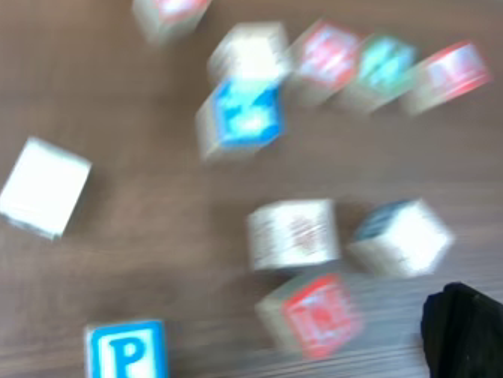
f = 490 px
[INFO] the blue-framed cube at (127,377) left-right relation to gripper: Left
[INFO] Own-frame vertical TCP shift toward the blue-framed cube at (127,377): Down
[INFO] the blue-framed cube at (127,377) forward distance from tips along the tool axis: 6.6 centimeters
